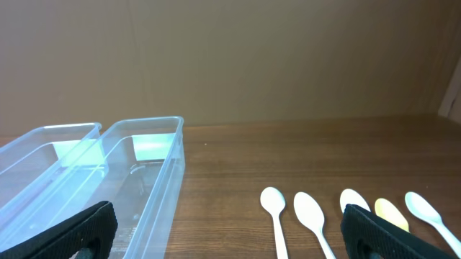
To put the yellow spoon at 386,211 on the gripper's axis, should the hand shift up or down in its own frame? down
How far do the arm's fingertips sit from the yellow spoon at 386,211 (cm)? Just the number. 31.5
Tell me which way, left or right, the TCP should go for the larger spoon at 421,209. right
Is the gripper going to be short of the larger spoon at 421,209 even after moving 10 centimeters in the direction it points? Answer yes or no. yes
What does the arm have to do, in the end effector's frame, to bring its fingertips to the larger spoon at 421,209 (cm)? right: 26.1; down: 15.9; forward: 16.9
